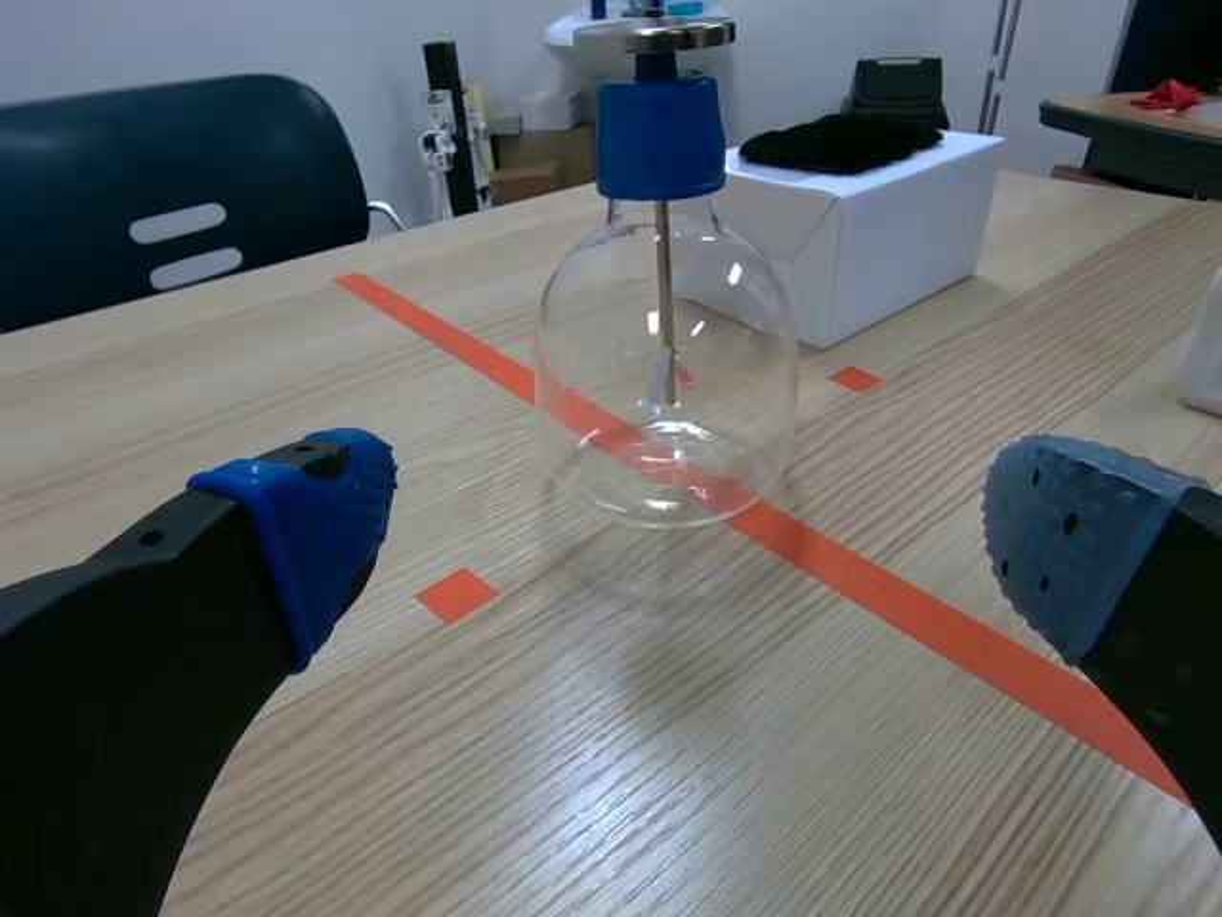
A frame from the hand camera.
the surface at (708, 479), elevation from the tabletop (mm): 27
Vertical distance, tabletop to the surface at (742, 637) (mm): 0
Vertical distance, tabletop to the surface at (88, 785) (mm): 111
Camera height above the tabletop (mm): 167
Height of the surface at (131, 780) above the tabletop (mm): 107
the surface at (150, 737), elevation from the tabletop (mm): 109
